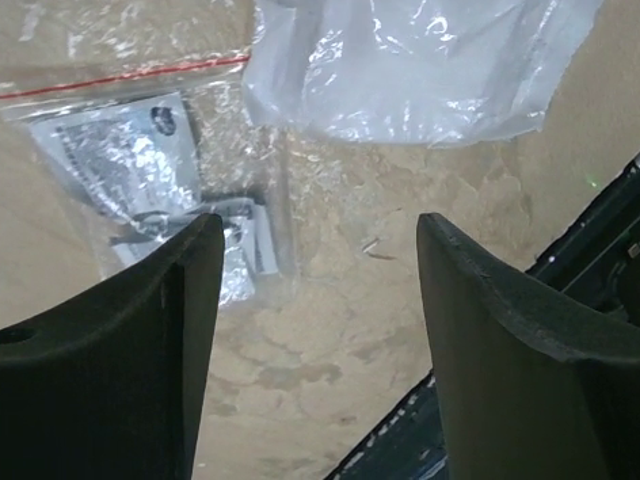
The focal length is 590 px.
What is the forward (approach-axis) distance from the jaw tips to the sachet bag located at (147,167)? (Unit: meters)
Approximately 0.048m.
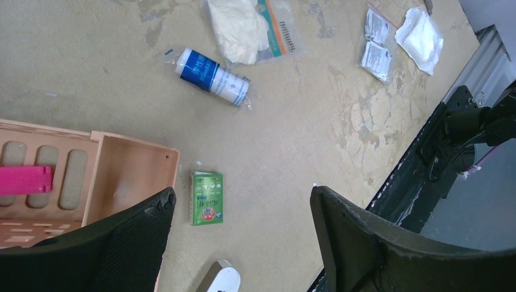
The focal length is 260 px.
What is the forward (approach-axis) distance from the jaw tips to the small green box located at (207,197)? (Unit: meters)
Approximately 0.073m.
